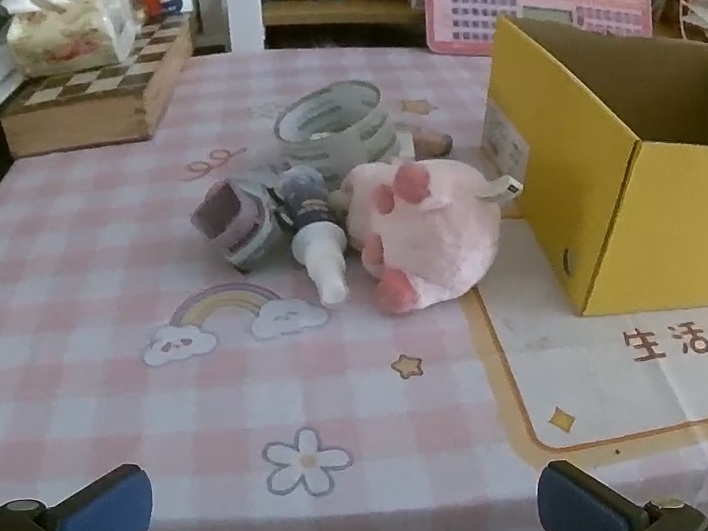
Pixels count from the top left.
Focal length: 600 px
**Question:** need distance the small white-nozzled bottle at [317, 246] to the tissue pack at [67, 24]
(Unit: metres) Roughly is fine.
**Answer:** about 0.38 meters

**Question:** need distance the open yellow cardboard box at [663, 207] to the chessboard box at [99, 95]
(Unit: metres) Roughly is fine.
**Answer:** about 0.46 meters

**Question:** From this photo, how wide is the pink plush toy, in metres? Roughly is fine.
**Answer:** about 0.09 meters

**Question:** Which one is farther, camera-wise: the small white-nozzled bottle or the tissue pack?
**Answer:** the tissue pack

